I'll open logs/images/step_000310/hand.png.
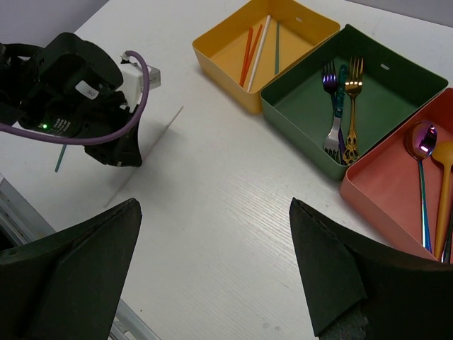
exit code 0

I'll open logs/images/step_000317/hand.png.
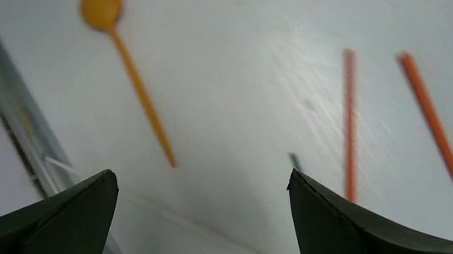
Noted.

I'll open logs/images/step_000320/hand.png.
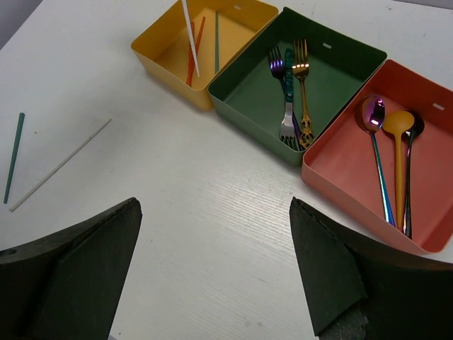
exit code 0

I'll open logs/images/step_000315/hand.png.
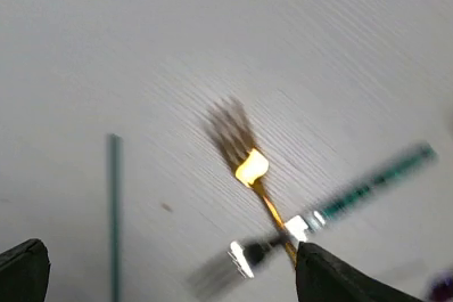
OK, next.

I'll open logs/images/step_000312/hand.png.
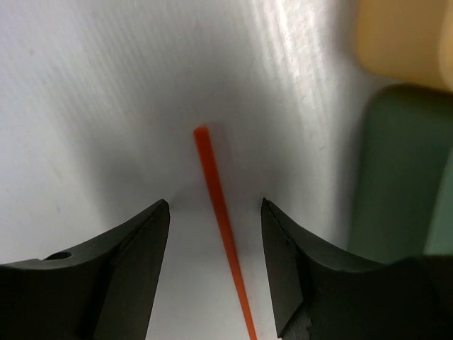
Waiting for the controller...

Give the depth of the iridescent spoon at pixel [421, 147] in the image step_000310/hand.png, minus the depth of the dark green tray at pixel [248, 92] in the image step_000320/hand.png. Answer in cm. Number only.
-8.3
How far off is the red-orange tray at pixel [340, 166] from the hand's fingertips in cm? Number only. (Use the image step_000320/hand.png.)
30.7
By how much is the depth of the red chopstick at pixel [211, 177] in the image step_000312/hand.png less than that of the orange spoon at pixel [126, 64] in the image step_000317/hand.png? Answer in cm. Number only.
13.5
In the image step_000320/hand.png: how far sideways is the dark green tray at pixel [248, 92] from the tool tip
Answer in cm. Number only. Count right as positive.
4.1
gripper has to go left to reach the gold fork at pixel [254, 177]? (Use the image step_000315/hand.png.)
no
